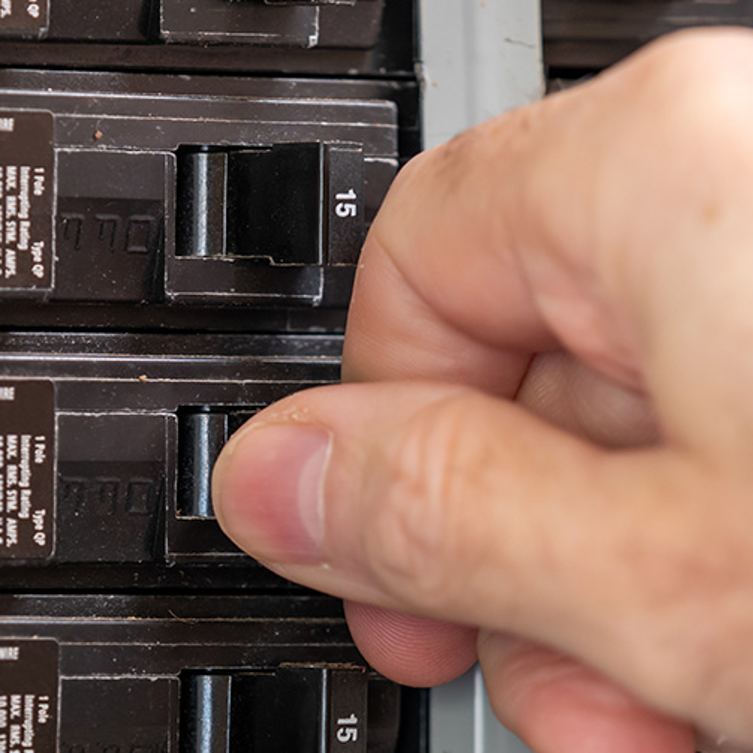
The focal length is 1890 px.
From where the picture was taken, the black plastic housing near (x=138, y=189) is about 0.182 m away.
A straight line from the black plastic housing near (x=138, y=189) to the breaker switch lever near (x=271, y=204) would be 0.013 m long.
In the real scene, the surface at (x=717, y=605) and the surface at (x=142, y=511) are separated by 0.064 m, point to point.
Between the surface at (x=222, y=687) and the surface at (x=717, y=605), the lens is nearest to the surface at (x=717, y=605).
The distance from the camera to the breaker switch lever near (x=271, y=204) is 0.180 m.
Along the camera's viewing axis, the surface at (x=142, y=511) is 0.184 m out.
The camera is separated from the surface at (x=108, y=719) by 0.184 m.
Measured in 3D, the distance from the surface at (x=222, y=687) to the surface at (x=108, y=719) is 0.011 m.
